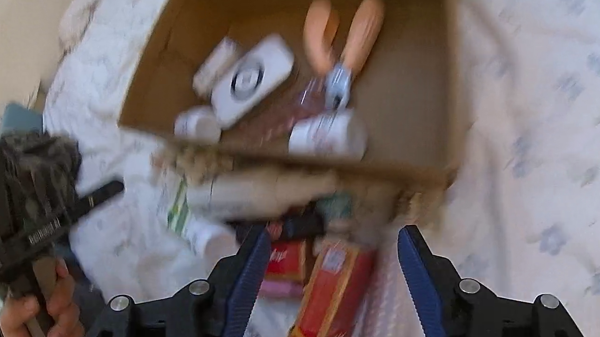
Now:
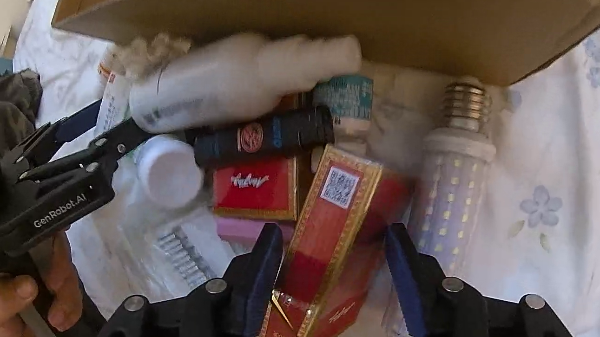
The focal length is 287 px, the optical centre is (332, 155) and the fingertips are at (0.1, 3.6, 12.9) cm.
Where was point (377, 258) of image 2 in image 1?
[358, 307]
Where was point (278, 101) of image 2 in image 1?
[290, 209]
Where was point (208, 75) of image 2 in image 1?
[245, 190]
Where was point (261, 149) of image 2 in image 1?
[281, 237]
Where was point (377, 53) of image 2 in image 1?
[353, 176]
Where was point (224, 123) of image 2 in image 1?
[256, 219]
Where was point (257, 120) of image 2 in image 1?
[277, 220]
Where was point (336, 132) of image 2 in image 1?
[329, 228]
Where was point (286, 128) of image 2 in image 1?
[296, 225]
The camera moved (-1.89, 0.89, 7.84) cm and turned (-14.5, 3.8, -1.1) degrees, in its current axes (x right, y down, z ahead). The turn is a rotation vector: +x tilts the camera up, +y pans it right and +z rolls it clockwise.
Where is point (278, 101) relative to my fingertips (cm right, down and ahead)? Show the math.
Match in image 1: (290, 209)
Lens distortion: small
With the camera's turn undone = (290, 209) rotated by (14.5, -3.8, 1.1) degrees = (271, 135)
Disparity in y = 135 - 101 = 34 px
Pixels from centre = 135 - 155 = -20 px
Depth = (focal length * move down - pixels from centre * move ahead) / disparity = (287 * 0.89 - (-20) * 7.84) / 34 = (255.43 - (-156.8)) / 34 = 412.23 / 34 = 12.1 cm
Right of the camera = (x - centre x) * depth / focal length = (278 - 332) * 12.1 / 287 = -2.3 cm
Down from the camera = (y - centre y) * depth / focal length = (101 - 155) * 12.1 / 287 = -2.3 cm
Offset = (right, down, depth) - fingertips = (-2.3, -2.3, 12.1) - (0.1, 3.6, 12.9) = (-2.4, -5.9, -0.8) cm
Between the fingers? no
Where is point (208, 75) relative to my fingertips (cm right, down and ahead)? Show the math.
Match in image 1: (245, 190)
Lens distortion: too large to triangulate
Depth ~ 11.0 cm
Right of the camera ~ -5.2 cm
Down from the camera ~ -3.4 cm
Offset = (right, down, depth) - fingertips = (-5.2, -3.4, 11.0) - (0.1, 3.6, 12.9) = (-5.3, -7.0, -1.9) cm
Between the fingers? no
